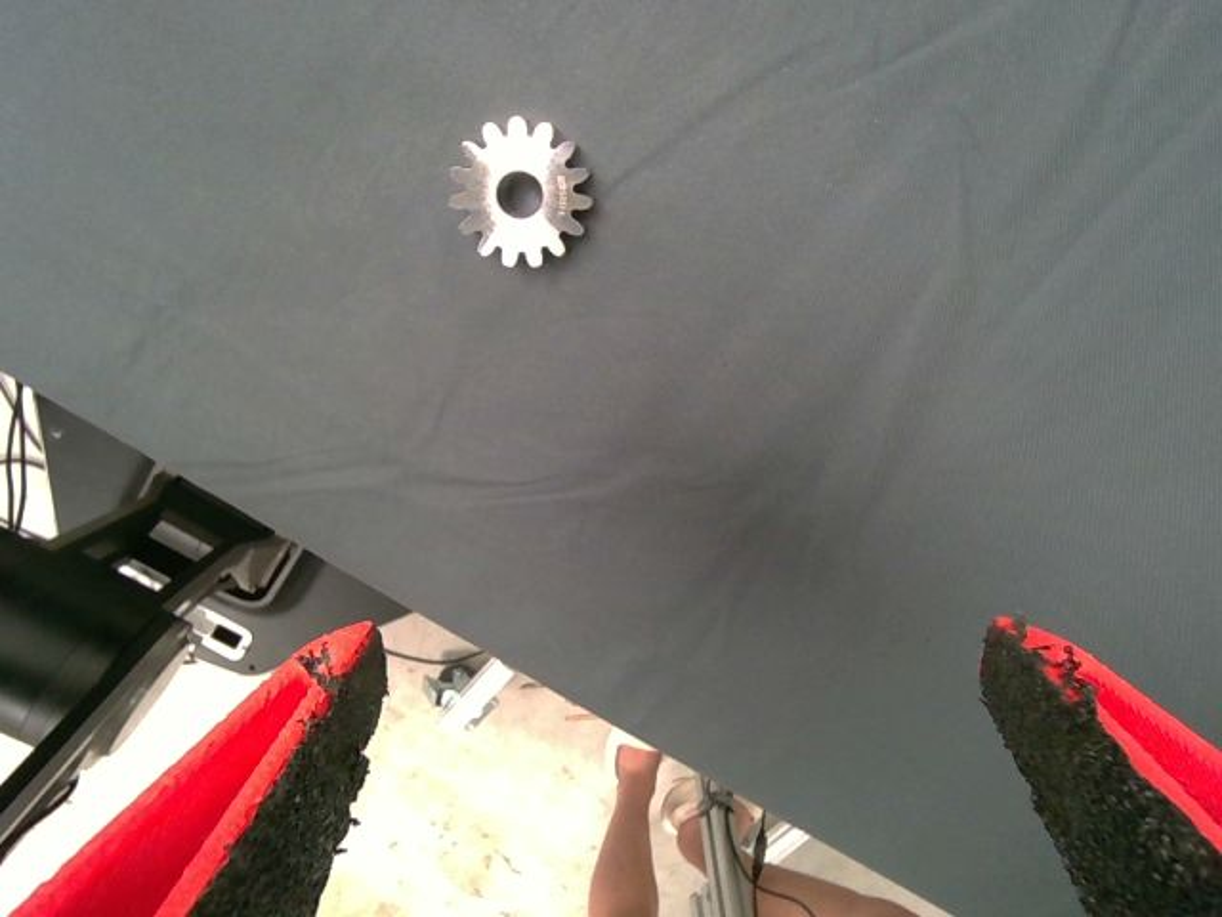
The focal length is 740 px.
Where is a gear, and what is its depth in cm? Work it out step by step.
Position in the image: (510, 153)
Opposite edges: (485, 124), (548, 248)
Span in pixels = sqrt((548 - 485)^2 + (248 - 124)^2) = 139 px
Physical span: about 4.9 cm
Distance from the camera = focal length * physical span / span in pixels = 740 * 4.9 / 139 = 26.1 cm
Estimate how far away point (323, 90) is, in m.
0.263
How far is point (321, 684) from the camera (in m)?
0.082
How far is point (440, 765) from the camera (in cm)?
143.4
